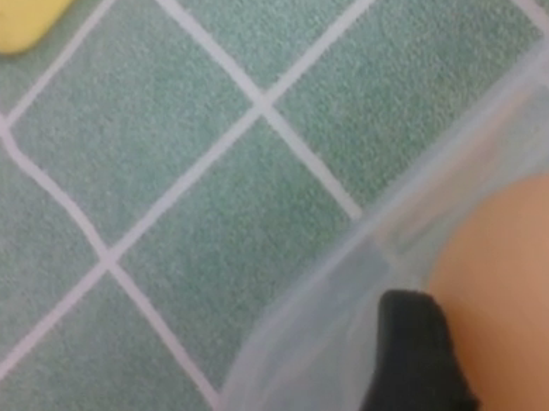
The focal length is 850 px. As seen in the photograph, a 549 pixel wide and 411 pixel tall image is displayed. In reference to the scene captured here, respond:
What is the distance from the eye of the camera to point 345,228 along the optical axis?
6.55 inches

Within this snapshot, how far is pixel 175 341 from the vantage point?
0.18 meters

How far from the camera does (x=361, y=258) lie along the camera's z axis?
165 millimetres

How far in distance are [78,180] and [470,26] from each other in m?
0.09

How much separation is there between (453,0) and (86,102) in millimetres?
86

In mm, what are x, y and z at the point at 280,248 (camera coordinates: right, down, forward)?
(1, 9, 173)

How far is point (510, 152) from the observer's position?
151 millimetres

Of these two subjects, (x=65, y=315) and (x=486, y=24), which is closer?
(x=486, y=24)

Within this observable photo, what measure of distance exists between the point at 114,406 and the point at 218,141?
0.208 ft

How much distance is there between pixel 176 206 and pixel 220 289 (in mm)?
20

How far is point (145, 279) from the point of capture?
0.19 m

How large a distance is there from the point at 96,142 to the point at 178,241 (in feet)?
0.10

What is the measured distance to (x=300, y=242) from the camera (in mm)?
171

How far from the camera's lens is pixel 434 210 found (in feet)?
0.52

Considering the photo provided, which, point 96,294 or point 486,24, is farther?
point 96,294

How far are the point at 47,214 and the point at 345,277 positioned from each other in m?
0.07

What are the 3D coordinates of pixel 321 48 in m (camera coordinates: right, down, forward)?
(0.009, -0.031, 0.169)

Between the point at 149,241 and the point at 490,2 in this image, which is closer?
the point at 490,2

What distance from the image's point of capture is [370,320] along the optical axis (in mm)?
164

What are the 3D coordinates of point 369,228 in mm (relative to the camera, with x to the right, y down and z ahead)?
(18, 4, 164)

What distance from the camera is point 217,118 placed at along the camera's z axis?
0.589ft
